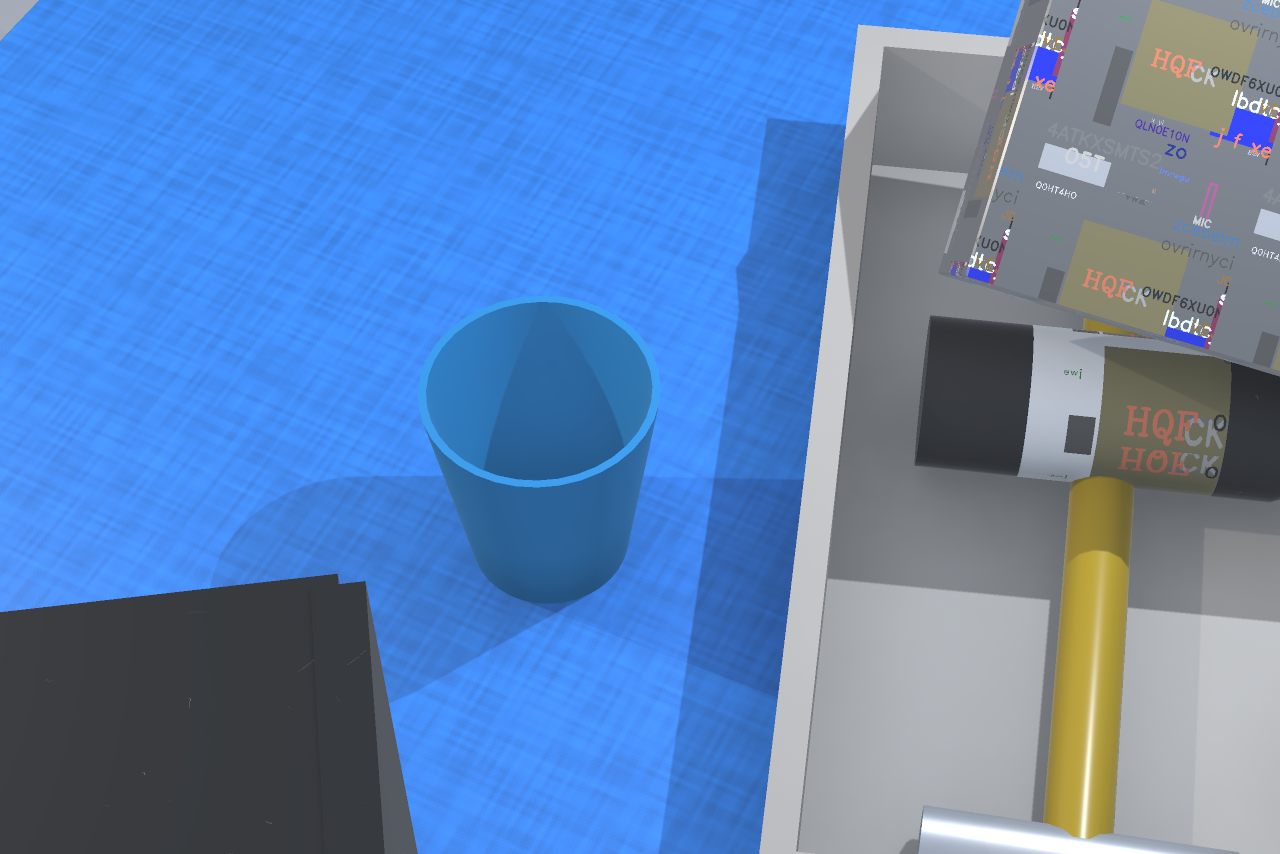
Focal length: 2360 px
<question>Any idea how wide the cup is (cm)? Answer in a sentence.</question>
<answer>For the cup, the width is 8 cm.</answer>
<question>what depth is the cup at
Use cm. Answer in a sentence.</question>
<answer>The camera sees the cup at a depth of 93 cm.</answer>
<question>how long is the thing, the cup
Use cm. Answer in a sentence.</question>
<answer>At its longest, the cup measures roughly 12 cm.</answer>
